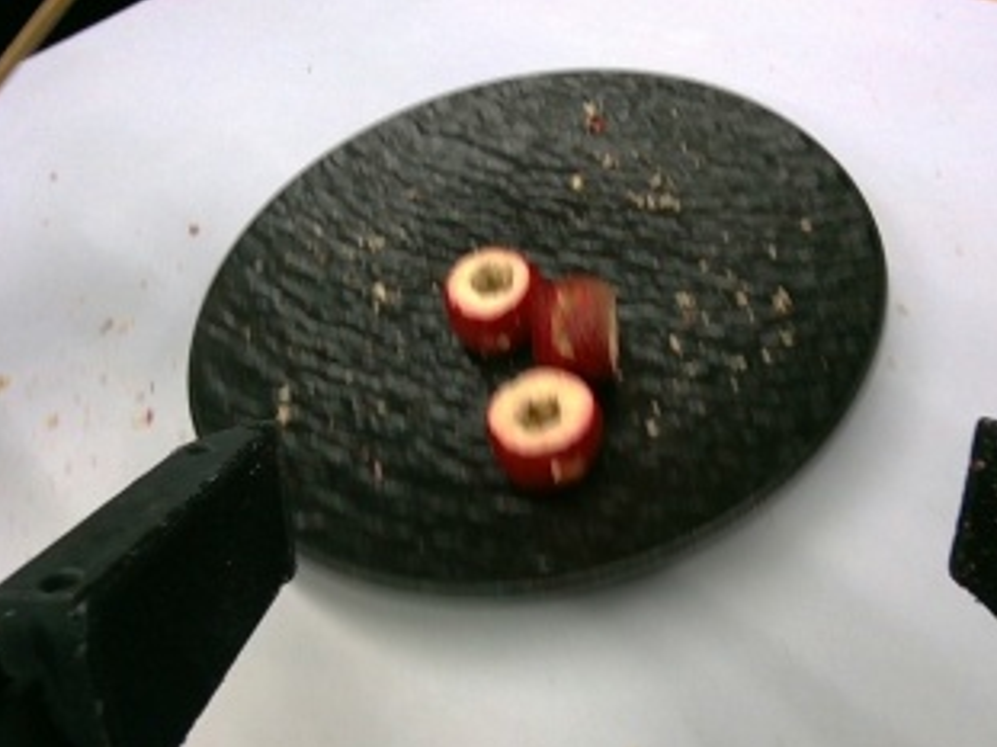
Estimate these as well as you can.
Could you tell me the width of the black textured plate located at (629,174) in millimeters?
~199 mm
